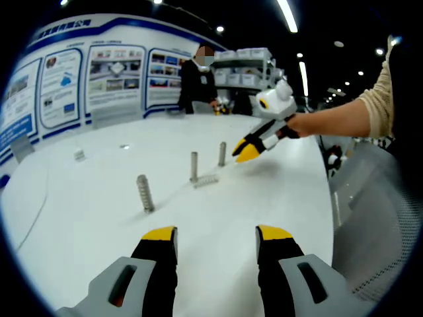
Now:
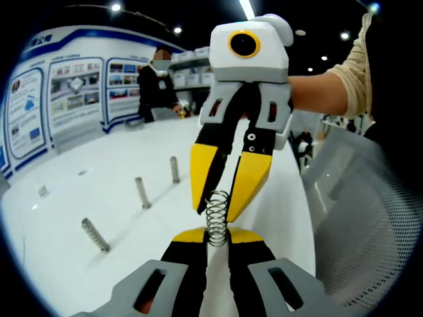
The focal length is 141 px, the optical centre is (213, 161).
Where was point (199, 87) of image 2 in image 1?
[239, 87]
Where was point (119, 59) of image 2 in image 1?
[161, 50]
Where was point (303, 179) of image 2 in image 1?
[329, 183]
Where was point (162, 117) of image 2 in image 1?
[202, 110]
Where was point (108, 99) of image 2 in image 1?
[147, 86]
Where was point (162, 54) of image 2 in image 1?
[205, 51]
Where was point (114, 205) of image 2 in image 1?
[160, 175]
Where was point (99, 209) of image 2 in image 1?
hidden
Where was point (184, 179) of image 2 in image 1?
[228, 164]
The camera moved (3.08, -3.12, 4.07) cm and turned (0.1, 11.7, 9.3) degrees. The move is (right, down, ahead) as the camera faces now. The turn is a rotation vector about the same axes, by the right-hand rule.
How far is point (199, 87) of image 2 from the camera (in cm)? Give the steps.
Same point in image 1: (239, 87)
Lens distortion: too large to triangulate
Estimated depth ~ 227.1 cm
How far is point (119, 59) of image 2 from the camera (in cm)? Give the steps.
Same point in image 1: (161, 50)
Lens distortion: too large to triangulate
Estimated depth ~ 142.0 cm
